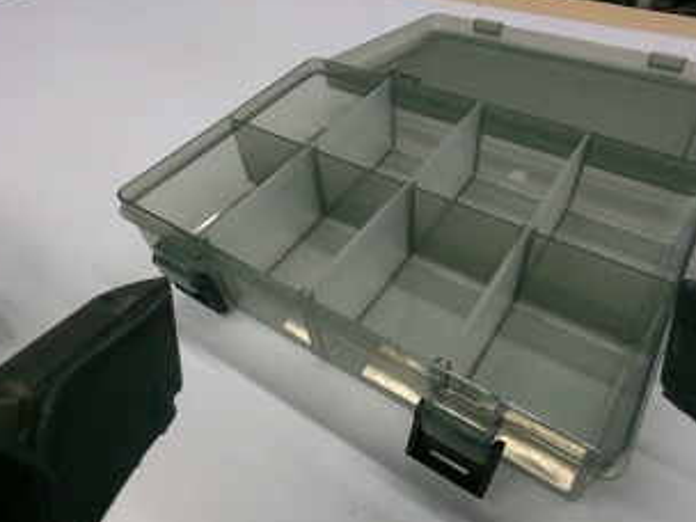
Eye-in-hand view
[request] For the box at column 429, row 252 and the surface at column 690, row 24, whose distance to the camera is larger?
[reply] Between the box at column 429, row 252 and the surface at column 690, row 24, the object deeper in the scene is the surface at column 690, row 24.
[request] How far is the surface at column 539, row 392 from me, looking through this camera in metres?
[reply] From the look of it, the surface at column 539, row 392 is 0.172 m from the camera.
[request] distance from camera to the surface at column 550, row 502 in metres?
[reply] The surface at column 550, row 502 sits 0.150 m from the camera.
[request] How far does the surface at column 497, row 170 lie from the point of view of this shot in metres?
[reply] Along the camera's viewing axis, the surface at column 497, row 170 is 0.239 m out.
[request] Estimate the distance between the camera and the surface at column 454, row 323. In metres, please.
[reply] The distance from the camera to the surface at column 454, row 323 comes out to 0.194 m.
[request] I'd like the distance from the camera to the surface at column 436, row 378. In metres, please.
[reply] The range from the camera to the surface at column 436, row 378 is 0.137 m.
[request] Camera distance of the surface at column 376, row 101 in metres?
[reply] In this image, the depth of the surface at column 376, row 101 is roughly 0.240 m.
